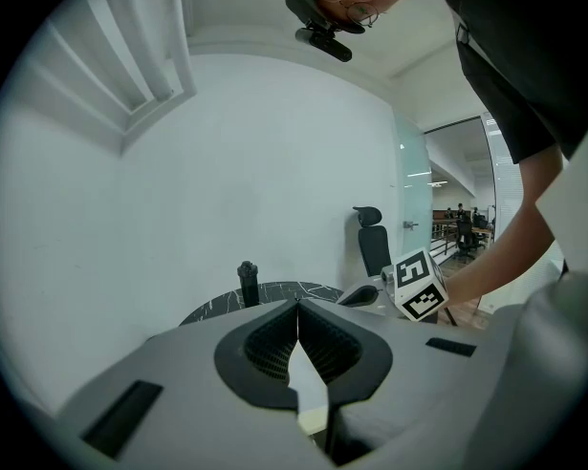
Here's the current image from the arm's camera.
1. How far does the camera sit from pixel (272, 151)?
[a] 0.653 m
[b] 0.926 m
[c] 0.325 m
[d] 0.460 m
b
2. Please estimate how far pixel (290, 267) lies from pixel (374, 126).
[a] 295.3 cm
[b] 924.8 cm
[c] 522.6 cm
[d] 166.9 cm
d
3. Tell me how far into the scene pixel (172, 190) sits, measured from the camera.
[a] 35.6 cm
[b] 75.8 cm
b
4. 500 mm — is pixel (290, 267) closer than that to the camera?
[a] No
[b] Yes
a
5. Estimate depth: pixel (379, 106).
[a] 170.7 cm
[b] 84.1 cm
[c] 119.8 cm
c
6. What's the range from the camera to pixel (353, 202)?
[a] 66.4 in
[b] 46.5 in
b
